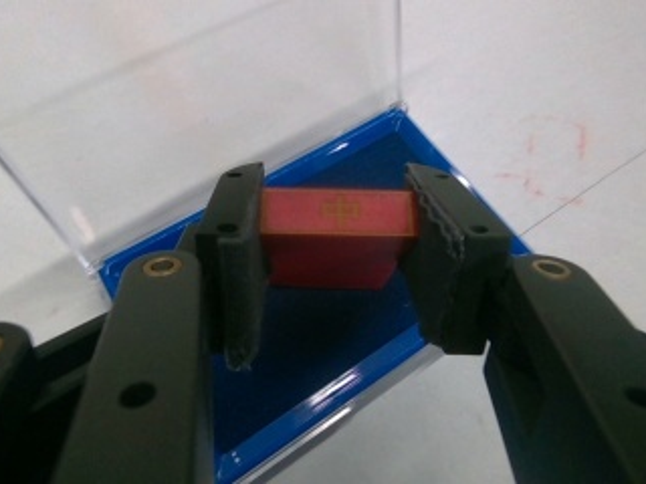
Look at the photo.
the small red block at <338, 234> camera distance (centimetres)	9.8
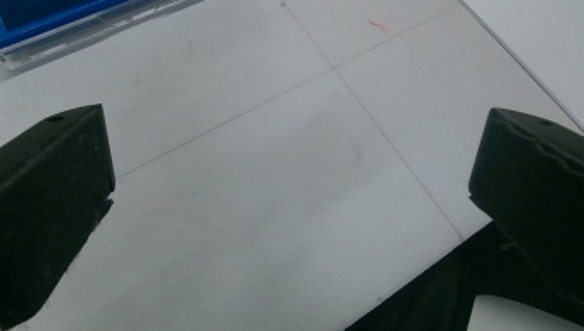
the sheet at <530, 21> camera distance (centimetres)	23.1
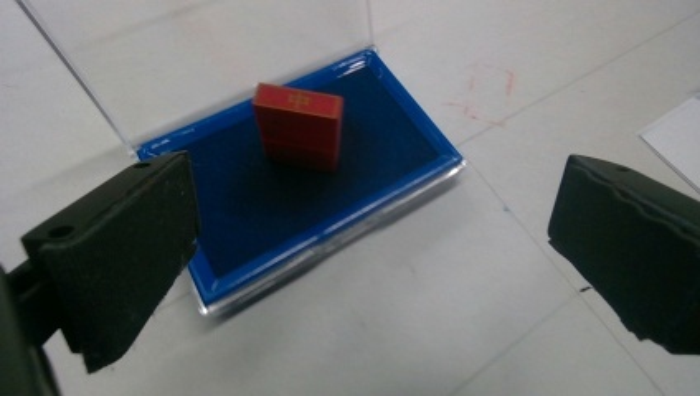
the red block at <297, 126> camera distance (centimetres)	14.7
